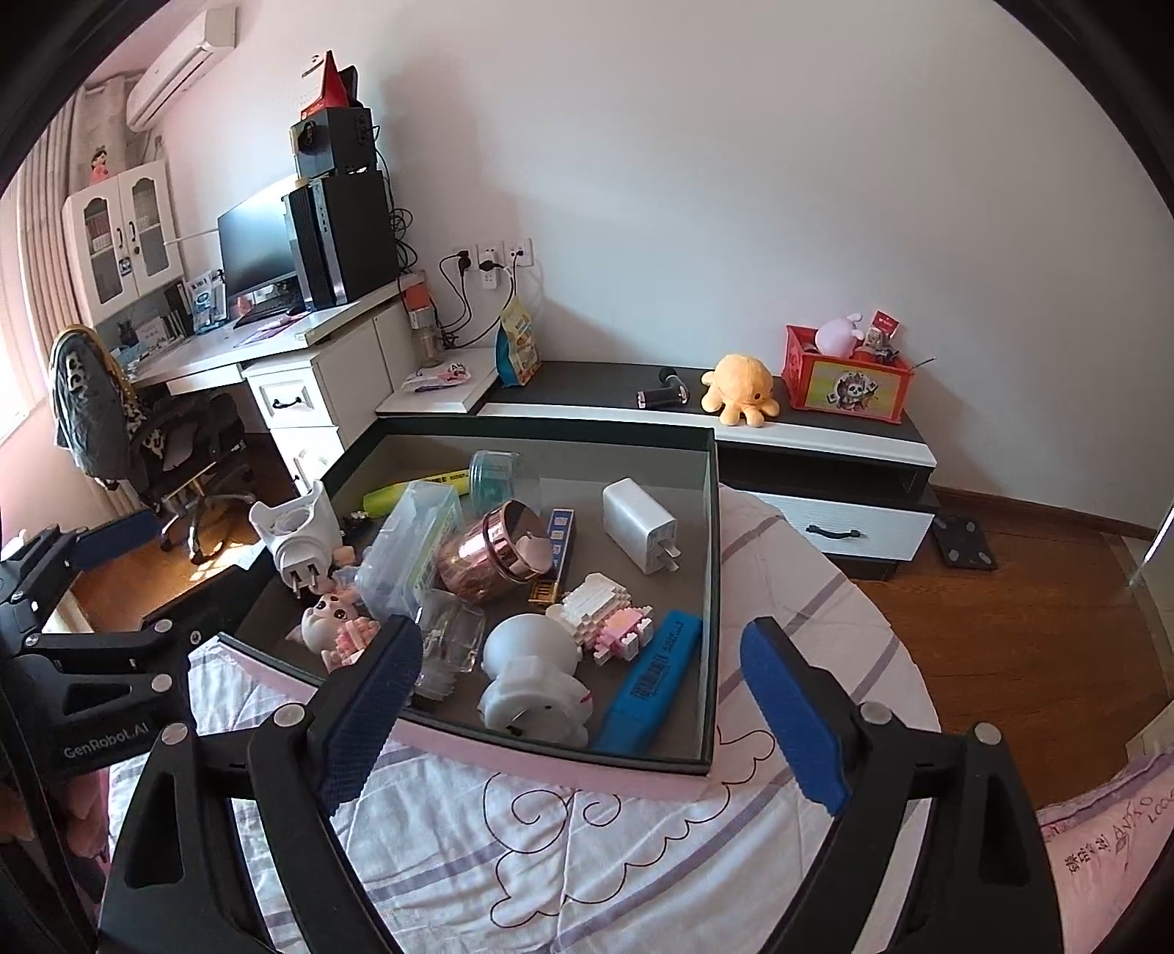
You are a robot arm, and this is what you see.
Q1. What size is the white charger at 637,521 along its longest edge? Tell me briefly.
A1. It comes to about 6.5cm.

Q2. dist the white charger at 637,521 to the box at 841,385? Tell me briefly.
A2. It comes to 98.5cm.

